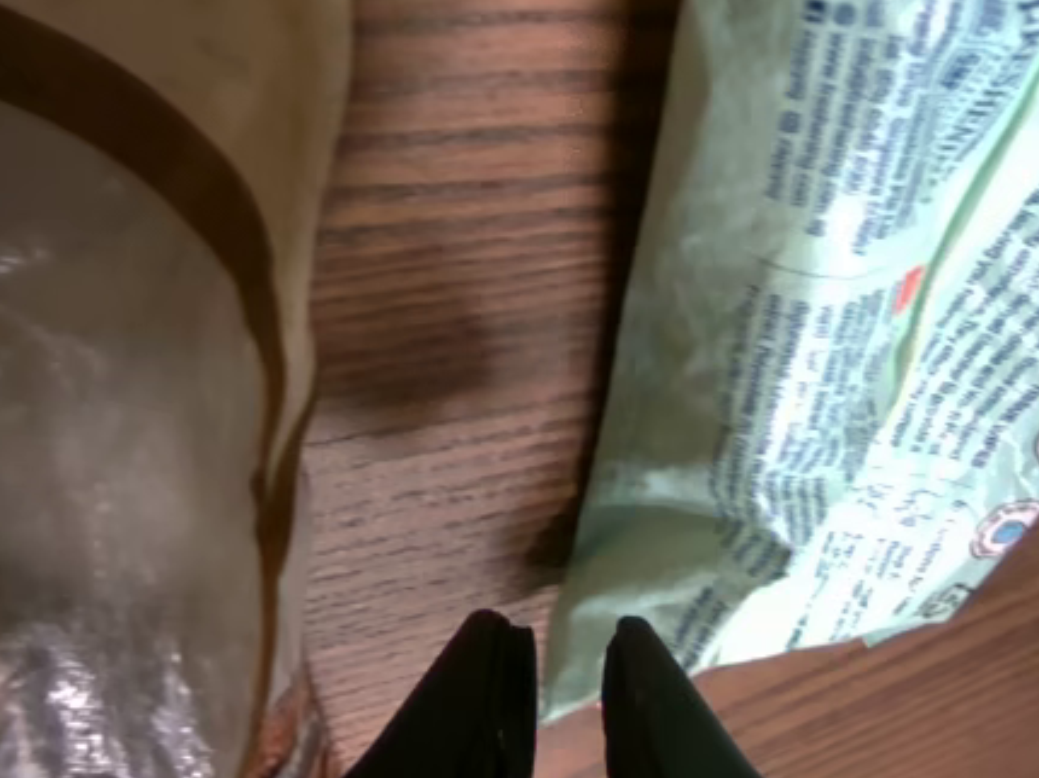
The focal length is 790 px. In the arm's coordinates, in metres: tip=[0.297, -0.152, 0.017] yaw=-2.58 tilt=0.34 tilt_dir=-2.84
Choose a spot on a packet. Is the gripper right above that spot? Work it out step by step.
Packet: pixel (970, 109)
Spot straight below the gripper: (493, 505)
Gap right in the image ≈ 0.041 m
Gap up in the image ≈ 0.062 m
Image right, in the arm's axes = (cos(yaw), sin(yaw)) = (cos(-2.58), sin(-2.58)) = (-0.846, -0.533)
Image up, in the arm's axes = (-sin(yaw), cos(yaw)) = (0.533, -0.846)
Move = gap right × image right + gap up × image up = 0.041 × (-0.846, -0.533) + 0.062 × (0.533, -0.846) = (-0.002, -0.074) m
New position = tip + move = (0.297, -0.152) + (-0.002, -0.074) = (0.295, -0.226) m
Length of the move = √((-0.002)² + (-0.074)²) = 0.074 m
Lined up (within 0.02 m)? 0.074 ≥ 0.02, so no
